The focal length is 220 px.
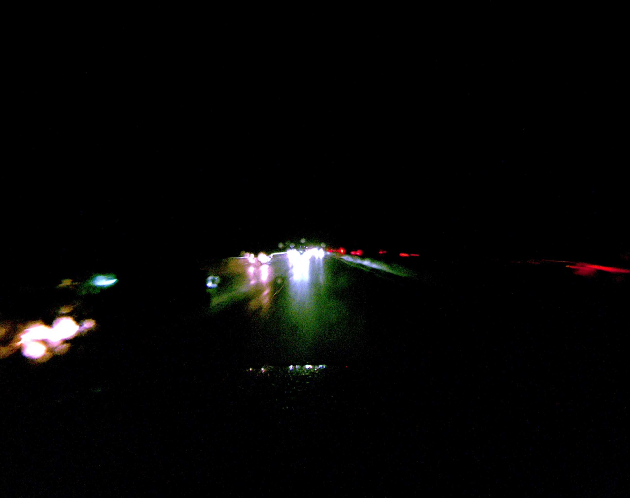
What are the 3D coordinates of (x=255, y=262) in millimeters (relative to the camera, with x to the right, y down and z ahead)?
(-7476, 1334, 27415)

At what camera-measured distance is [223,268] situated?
2200 centimetres

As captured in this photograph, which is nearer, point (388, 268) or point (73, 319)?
point (73, 319)

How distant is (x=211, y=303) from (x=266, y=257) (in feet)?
73.0

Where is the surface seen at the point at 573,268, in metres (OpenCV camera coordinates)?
(16.28, 1.06, 14.03)

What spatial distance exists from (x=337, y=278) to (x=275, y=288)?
3540mm

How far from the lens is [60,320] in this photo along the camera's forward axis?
10.1ft

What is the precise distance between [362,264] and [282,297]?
10577 mm

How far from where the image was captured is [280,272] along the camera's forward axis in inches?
648

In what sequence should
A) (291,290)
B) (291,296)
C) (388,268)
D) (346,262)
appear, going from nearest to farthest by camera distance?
(291,296) < (291,290) < (388,268) < (346,262)

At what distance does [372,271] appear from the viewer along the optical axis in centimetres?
1370

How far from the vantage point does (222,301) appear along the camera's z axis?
730 centimetres

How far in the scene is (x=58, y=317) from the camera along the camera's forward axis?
3112 millimetres

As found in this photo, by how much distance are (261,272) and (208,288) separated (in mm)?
10778

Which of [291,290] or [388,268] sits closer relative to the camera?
[291,290]

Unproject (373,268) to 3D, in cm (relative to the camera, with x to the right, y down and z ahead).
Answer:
(358, 103, 1384)

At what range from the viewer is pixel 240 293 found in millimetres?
8571

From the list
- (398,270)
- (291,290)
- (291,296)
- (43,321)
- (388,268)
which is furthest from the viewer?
(388,268)

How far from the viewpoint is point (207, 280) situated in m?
6.02

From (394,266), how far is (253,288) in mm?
6504

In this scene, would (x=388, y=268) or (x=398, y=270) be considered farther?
(x=388, y=268)

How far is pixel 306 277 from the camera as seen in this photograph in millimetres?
13155

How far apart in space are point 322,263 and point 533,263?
16.8m
